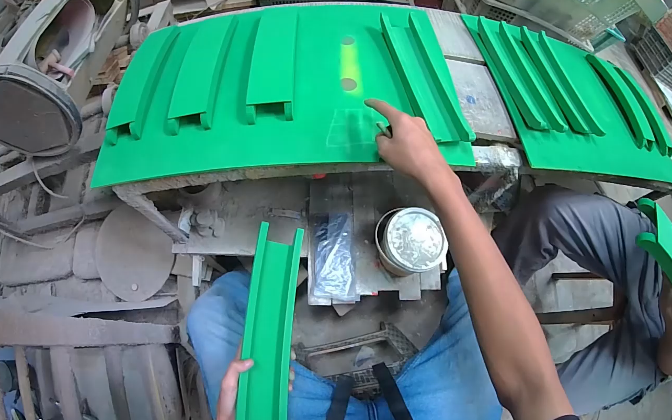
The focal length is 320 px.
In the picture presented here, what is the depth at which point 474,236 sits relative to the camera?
0.972ft

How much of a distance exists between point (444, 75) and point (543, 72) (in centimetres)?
25.4

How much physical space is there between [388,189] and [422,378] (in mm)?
467

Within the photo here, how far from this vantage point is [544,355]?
0.229 meters

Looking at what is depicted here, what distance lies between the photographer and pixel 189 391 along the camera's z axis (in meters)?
0.746

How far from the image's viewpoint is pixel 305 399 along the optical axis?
15.96 inches

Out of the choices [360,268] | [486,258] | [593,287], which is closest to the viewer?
[486,258]

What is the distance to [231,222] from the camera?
722 millimetres

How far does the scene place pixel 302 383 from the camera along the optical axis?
16.60 inches

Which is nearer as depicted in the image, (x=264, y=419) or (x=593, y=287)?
(x=264, y=419)

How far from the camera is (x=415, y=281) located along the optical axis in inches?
27.59

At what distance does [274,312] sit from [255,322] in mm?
30

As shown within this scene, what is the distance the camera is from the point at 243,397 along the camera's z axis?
0.340 metres

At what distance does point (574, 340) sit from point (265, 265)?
1.223 metres

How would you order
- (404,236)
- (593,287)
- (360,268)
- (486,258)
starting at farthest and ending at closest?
(593,287), (360,268), (404,236), (486,258)

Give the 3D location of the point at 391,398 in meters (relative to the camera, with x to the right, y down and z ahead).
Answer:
(0.084, 0.277, 0.415)

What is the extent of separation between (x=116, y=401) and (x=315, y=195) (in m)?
0.619

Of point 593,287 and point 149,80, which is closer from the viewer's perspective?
point 149,80

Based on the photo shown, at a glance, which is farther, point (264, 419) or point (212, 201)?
point (212, 201)

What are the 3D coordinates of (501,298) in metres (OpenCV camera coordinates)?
(0.154, 0.077, 0.262)

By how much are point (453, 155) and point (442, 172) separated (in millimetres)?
134

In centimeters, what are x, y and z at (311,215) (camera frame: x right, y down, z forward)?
(-5.4, 1.1, 72.5)

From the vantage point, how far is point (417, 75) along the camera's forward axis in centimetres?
48.9
